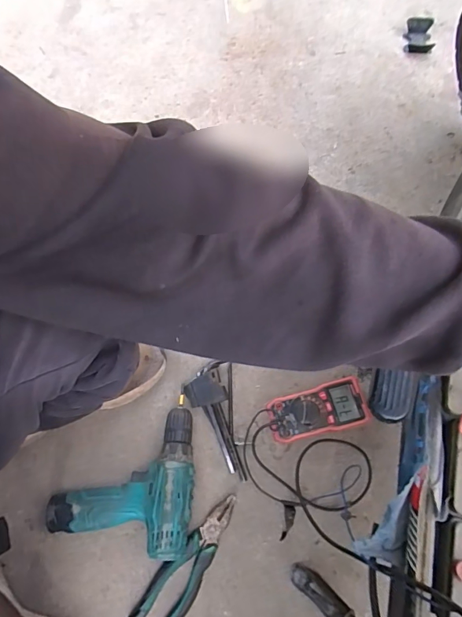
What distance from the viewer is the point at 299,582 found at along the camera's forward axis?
1.728ft

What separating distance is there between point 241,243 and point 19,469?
0.57m

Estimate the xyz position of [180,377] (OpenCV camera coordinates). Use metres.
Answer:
(-0.081, 0.109, 0.645)

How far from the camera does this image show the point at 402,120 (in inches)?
31.66

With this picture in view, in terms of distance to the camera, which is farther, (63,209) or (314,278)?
(314,278)

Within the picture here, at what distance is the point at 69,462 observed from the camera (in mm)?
607

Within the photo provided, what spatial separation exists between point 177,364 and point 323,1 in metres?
0.97

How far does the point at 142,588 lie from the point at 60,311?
0.48 meters

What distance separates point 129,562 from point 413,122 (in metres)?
0.92

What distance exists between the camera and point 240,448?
1.966 feet

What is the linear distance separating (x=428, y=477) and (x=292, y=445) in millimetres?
281

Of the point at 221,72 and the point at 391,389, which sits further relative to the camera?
the point at 221,72

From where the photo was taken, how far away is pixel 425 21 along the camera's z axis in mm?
878

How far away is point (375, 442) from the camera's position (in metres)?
0.59

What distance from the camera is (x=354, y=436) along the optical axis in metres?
0.60

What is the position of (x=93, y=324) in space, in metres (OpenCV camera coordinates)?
(-0.079, 0.009, 0.227)

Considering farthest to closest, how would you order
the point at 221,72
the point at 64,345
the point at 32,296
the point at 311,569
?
1. the point at 221,72
2. the point at 311,569
3. the point at 64,345
4. the point at 32,296

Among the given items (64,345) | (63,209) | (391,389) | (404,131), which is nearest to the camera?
(63,209)

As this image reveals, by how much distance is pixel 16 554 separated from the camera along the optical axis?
559 millimetres

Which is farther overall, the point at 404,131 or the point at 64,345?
the point at 404,131

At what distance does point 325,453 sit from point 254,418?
0.372 ft

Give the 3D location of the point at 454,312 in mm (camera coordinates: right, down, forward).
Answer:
(111, 2, 200)

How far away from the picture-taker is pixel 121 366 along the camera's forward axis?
29.8 centimetres
